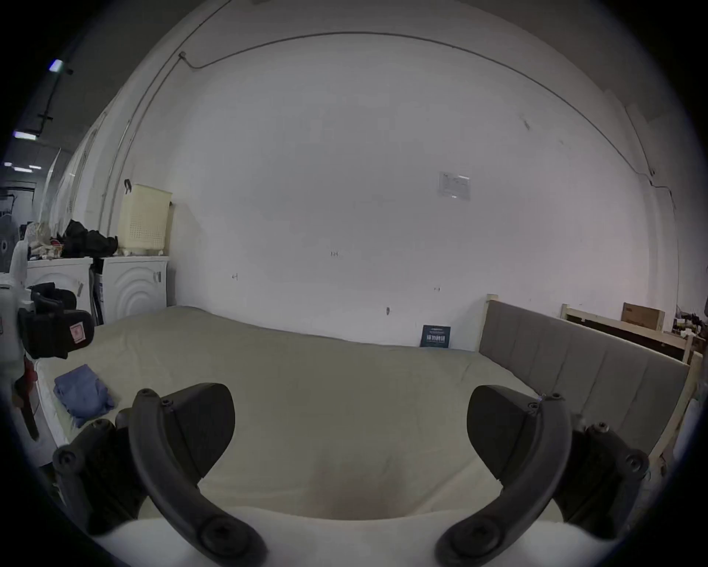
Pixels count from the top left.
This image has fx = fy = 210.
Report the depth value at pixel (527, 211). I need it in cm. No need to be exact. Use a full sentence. The estimated depth of pixel (527, 211) from the camera is 107 centimetres.
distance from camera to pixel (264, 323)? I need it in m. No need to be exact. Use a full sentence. In camera coordinates, pixel (264, 323) has a depth of 1.22 metres.
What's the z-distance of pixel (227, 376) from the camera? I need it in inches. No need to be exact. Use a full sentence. From the lens, pixel (227, 376) is about 22 inches away.
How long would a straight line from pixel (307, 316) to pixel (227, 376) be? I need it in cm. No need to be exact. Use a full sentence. A string stretched from pixel (307, 316) to pixel (227, 376) would measure 66 centimetres.
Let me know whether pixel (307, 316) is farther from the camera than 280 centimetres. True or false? False.
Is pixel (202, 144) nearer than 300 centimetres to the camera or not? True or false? True.
